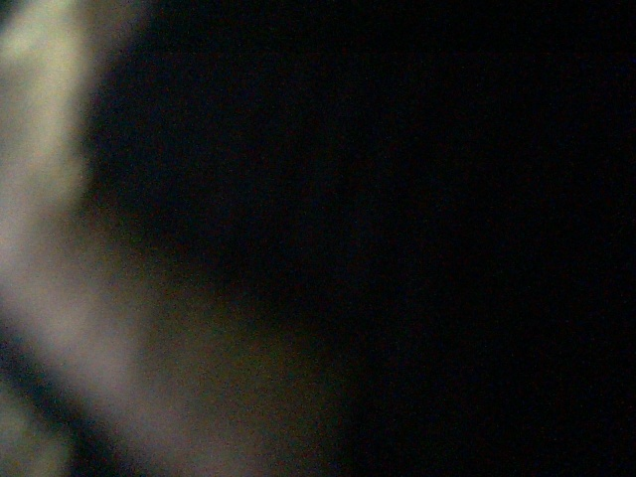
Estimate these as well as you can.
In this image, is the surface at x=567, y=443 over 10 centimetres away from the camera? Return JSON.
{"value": false}

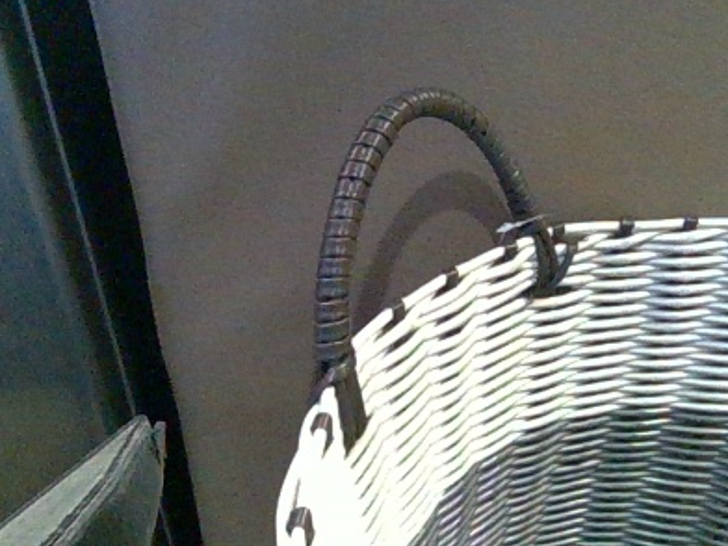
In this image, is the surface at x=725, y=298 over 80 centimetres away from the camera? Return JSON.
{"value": false}

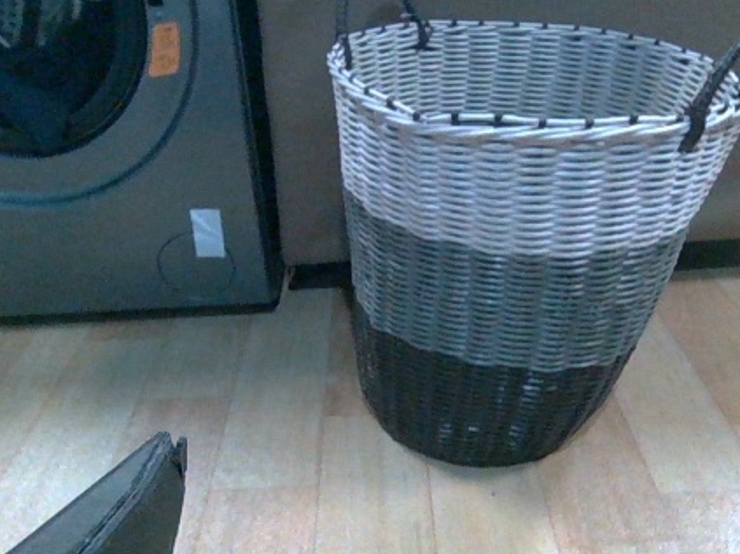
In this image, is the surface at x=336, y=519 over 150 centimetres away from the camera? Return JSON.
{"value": false}

